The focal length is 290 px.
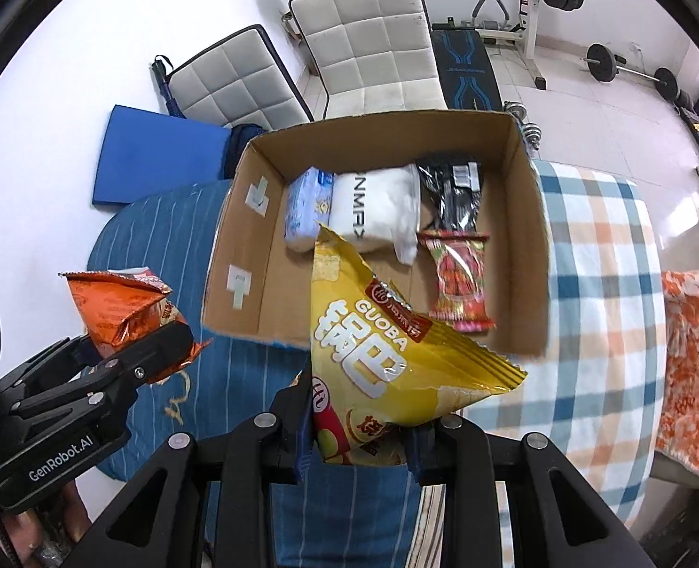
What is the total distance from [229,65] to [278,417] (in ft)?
3.111

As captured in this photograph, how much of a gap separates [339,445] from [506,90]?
175.0cm

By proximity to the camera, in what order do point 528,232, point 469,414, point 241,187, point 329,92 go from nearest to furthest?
point 528,232 < point 469,414 < point 241,187 < point 329,92

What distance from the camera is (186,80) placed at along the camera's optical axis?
2.096ft

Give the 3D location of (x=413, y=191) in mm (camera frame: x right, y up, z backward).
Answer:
(75, 109, -325)

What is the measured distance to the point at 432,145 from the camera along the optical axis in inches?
12.09

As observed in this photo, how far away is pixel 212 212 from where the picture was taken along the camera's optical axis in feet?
1.509

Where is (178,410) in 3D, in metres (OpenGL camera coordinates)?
(-0.290, -0.210, -0.392)

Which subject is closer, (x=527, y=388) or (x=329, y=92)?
(x=527, y=388)

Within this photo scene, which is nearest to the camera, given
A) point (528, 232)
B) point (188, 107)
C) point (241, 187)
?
point (528, 232)

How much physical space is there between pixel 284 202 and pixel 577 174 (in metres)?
0.440

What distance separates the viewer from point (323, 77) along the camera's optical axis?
0.809m

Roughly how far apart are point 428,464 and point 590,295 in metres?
0.336

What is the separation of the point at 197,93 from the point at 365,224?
846mm

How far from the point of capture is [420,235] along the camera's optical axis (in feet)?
1.003

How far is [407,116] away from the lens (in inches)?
10.72

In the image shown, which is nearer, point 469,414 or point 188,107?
point 469,414

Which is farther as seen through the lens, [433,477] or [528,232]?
[528,232]

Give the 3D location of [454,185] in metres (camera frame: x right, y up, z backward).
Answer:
(0.121, 0.115, -0.309)

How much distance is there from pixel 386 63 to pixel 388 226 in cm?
79.8

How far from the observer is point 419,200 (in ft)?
1.070

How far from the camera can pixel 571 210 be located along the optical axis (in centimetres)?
28.9

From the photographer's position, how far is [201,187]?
19.21 inches
